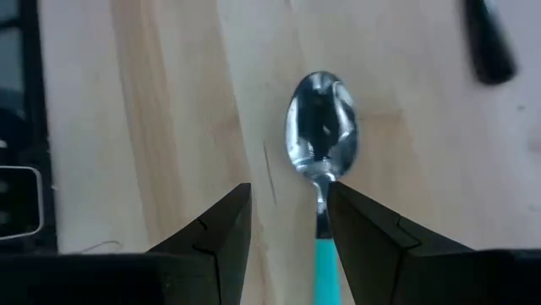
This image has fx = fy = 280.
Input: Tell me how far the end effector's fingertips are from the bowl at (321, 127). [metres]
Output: 0.045
